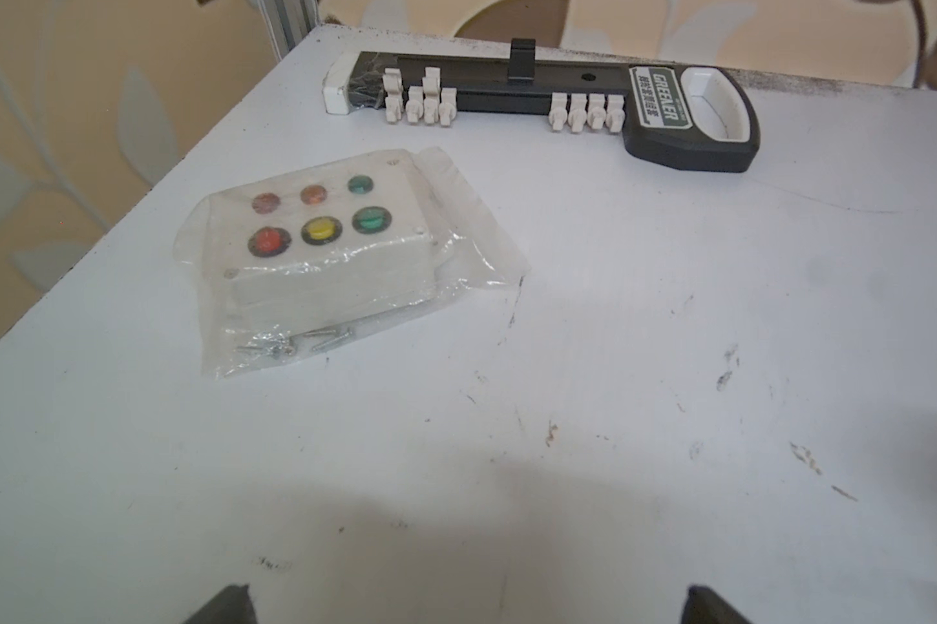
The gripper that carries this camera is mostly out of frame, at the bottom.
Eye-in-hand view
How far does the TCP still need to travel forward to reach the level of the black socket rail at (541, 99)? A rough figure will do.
About 26 cm

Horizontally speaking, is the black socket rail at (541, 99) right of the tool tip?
Yes

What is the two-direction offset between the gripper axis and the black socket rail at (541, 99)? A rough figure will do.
5 cm to the right, 10 cm up

